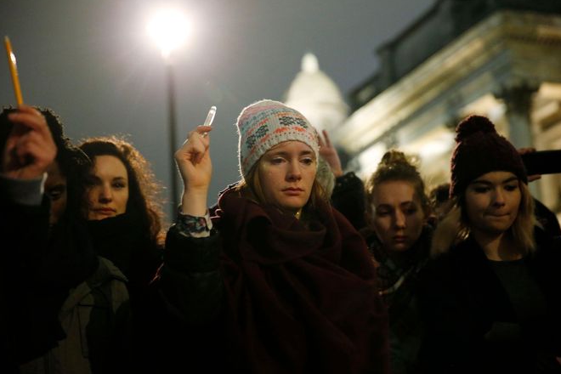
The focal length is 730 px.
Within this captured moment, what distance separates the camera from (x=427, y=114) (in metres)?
29.8

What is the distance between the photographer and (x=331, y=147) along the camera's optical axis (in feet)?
16.2

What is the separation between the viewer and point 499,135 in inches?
153

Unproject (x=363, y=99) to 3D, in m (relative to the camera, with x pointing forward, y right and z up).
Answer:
(36.09, 4.08, 4.33)

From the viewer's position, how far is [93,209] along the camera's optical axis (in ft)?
12.2

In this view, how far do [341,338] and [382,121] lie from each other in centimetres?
3119

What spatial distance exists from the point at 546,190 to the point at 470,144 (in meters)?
23.6

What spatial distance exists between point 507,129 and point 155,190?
20.1 m

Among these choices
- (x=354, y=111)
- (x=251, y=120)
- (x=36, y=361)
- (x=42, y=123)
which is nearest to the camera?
(x=42, y=123)

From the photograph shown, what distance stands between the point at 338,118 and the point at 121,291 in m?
34.1

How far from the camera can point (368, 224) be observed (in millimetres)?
4439

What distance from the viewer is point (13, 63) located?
227 centimetres

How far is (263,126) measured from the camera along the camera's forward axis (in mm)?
3218

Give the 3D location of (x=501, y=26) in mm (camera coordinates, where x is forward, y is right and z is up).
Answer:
(24078, 7278, 5266)

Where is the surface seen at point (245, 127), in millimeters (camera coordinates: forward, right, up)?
(3329, -160, 272)

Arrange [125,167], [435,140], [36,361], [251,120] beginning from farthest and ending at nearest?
1. [435,140]
2. [125,167]
3. [251,120]
4. [36,361]

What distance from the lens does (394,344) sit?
3.79 metres

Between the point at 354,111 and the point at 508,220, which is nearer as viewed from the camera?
the point at 508,220

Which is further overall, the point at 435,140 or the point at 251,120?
the point at 435,140

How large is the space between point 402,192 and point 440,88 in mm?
25280

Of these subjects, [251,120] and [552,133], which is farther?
[552,133]

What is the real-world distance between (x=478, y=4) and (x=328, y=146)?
23.2m

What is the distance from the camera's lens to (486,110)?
27.5 m
